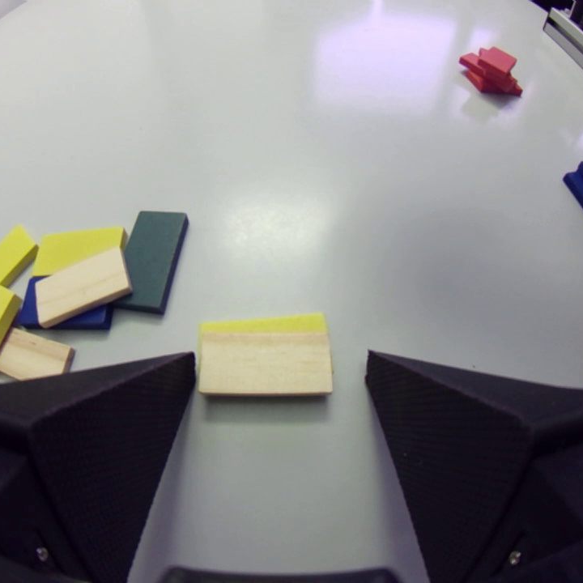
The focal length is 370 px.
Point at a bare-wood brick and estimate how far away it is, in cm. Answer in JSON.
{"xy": [265, 367], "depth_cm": 11.3}
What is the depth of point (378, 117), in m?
0.18
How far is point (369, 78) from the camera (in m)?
0.20
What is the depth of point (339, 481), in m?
0.10
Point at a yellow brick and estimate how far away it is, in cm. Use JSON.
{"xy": [261, 323], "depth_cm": 12.3}
